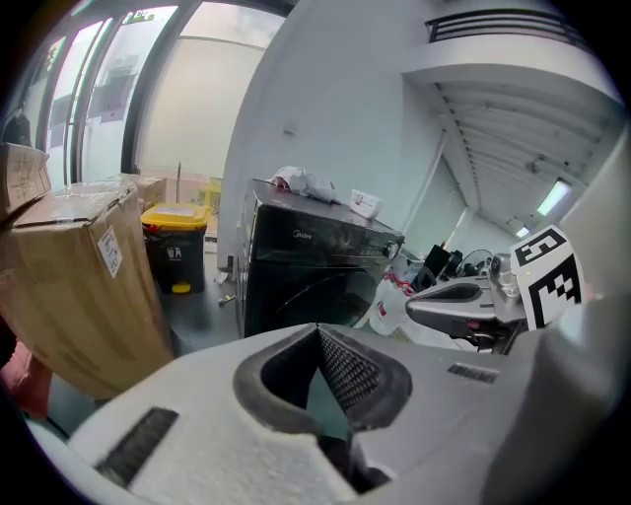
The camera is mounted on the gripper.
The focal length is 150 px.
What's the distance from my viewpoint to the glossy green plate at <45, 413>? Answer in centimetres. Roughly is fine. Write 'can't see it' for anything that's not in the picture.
can't see it

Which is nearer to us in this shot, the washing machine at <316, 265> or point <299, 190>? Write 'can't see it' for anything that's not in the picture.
Going with the washing machine at <316, 265>.

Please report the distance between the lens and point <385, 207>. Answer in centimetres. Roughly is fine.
167 centimetres from the camera.

